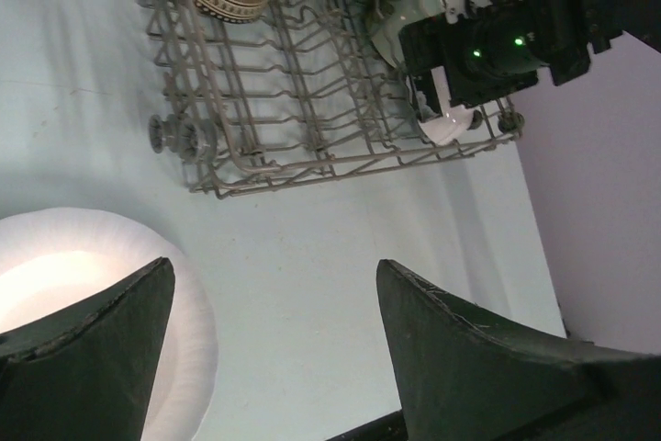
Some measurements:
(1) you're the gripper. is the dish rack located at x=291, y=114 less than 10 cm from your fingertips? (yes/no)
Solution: no
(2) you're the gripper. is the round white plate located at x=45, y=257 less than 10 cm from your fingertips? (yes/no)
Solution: no
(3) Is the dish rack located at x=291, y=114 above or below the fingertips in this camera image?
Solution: above
